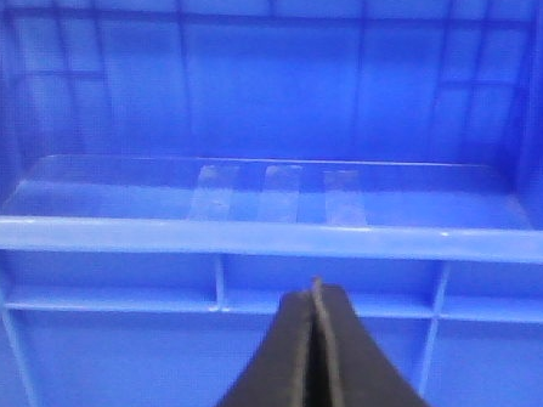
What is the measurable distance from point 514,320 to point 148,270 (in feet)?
0.356

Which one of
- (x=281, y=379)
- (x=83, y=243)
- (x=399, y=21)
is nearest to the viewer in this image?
(x=281, y=379)

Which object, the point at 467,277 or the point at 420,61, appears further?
the point at 420,61

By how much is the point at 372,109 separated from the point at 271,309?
0.308 m

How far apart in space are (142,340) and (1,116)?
1.002 feet

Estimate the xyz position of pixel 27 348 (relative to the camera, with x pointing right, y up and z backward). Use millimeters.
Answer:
(-77, -45, -199)

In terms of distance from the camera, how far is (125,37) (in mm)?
437

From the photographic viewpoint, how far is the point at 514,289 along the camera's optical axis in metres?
0.173

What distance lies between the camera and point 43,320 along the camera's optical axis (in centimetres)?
19.2

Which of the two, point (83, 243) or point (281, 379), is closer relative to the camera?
point (281, 379)

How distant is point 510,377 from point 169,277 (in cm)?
11.6

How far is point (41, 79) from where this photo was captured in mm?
461

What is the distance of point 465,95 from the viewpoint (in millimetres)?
448

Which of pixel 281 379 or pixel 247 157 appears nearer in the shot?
pixel 281 379

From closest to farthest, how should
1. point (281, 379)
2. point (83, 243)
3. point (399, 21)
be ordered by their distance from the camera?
point (281, 379), point (83, 243), point (399, 21)

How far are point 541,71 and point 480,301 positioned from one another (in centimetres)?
29.5

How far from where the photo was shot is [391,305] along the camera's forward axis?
0.580 ft

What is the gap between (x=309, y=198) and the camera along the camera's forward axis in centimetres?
44.6

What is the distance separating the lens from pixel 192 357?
0.199m

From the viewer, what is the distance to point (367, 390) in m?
0.079

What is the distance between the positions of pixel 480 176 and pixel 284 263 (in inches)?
13.52

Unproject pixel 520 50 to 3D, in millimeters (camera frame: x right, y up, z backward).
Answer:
(184, 113, -426)

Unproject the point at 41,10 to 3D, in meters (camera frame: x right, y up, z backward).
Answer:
(-0.163, 0.138, -0.432)
